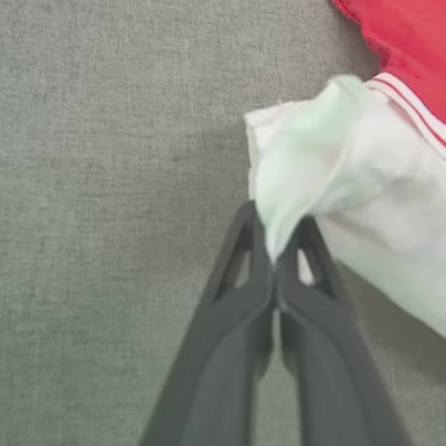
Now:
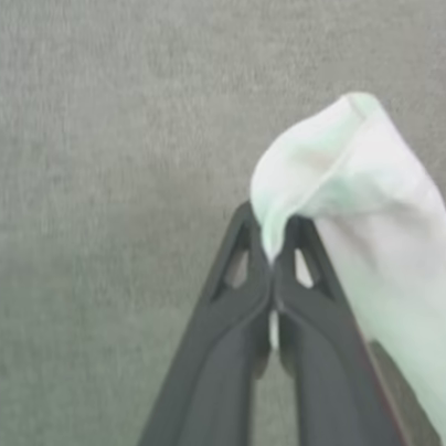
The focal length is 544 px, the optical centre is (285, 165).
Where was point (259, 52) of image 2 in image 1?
out of view
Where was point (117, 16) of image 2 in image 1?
out of view
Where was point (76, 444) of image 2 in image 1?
[97, 63]
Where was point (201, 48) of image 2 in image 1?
out of view
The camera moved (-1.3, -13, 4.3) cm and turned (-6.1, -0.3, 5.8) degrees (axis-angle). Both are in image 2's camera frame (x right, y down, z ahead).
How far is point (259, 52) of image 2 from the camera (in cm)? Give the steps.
Match in image 1: out of view, so can't triangulate
Depth ≈ 23.5 cm
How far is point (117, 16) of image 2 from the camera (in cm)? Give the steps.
Match in image 1: out of view, so can't triangulate
Depth ≈ 22.9 cm
